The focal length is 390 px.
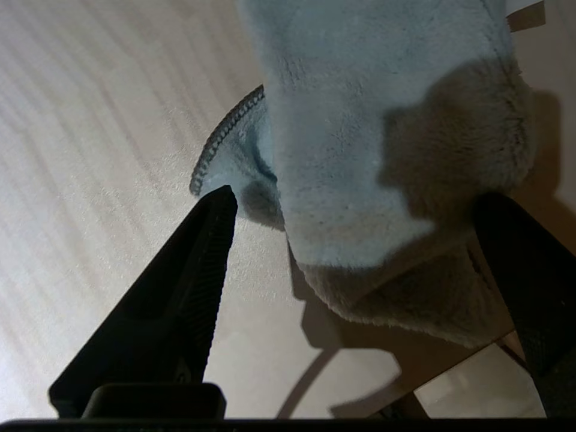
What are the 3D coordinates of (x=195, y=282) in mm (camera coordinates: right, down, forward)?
(-20, 15, 90)

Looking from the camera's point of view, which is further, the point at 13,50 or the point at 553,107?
the point at 13,50

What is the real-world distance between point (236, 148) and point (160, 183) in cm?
6.4

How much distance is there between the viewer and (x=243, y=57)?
0.18 meters

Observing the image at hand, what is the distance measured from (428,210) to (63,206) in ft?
0.56

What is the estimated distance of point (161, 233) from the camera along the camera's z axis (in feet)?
0.63

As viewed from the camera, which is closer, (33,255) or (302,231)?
(302,231)

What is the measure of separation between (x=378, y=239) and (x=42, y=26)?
0.607 feet

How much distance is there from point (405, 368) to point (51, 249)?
0.587 ft

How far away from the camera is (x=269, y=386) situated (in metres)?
0.19

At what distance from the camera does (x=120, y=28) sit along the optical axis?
18.6 cm

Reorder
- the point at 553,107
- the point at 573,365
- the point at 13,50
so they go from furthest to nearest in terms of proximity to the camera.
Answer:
1. the point at 13,50
2. the point at 553,107
3. the point at 573,365

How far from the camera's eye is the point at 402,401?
0.601 feet

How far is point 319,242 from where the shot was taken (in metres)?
0.11

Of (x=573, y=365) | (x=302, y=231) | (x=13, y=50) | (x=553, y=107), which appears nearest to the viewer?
(x=573, y=365)

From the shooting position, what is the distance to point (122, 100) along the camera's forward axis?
18.8 centimetres

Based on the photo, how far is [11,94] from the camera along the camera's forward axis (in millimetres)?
194

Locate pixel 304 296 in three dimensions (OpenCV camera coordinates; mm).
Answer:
(8, 38, 185)

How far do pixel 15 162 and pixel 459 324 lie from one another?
209mm

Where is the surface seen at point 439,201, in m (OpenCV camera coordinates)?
(0.044, -0.004, 0.108)

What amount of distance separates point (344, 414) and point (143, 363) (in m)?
0.14

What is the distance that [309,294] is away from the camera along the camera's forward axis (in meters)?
0.18

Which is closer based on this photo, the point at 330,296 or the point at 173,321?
the point at 173,321
